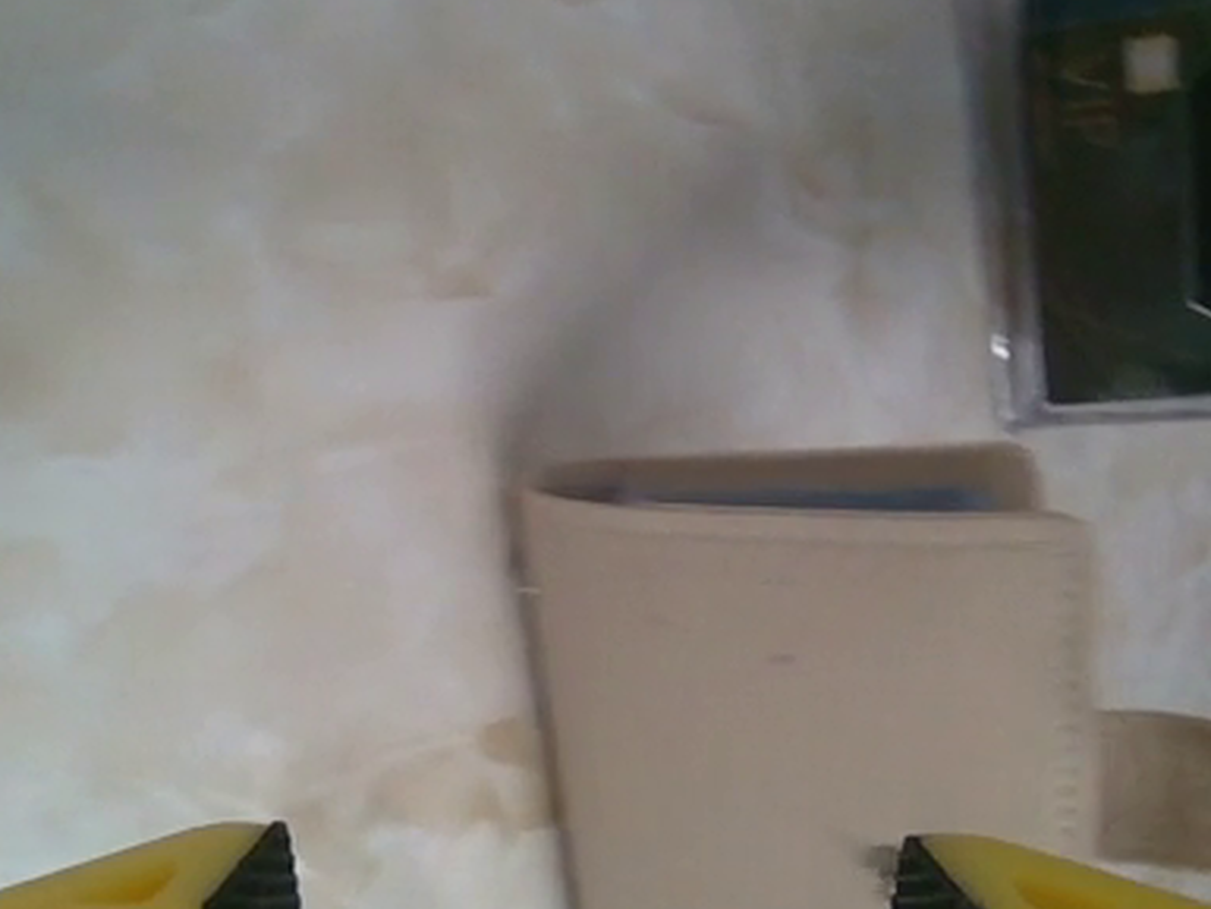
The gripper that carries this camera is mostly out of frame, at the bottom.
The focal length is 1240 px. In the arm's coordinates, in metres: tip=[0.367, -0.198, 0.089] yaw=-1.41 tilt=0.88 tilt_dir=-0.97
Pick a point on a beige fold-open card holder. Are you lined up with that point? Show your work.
Beige fold-open card holder: pixel (784, 680)
Where the gripper would land if lowered straight down: (124, 679)
Gap right in the image ≈ 0.067 m
Gap up in the image ≈ -0.005 m
Image right, in the arm's axes = (cos(yaw), sin(yaw)) = (cos(-1.41), sin(-1.41)) = (0.160, -0.987)
Image up, in the arm's axes = (-sin(yaw), cos(yaw)) = (0.987, 0.160)
Move = gap right × image right + gap up × image up = 0.067 × (0.160, -0.987) + (-0.005) × (0.987, 0.160) = (0.006, -0.067) m
Target = tip + move = (0.367, -0.198) + (0.006, -0.067) = (0.373, -0.265) m
Distance to move = √(0.006² + (-0.067)²) = 0.067 m
Lined up (within 0.02 m)? 0.067 ≥ 0.02, so no
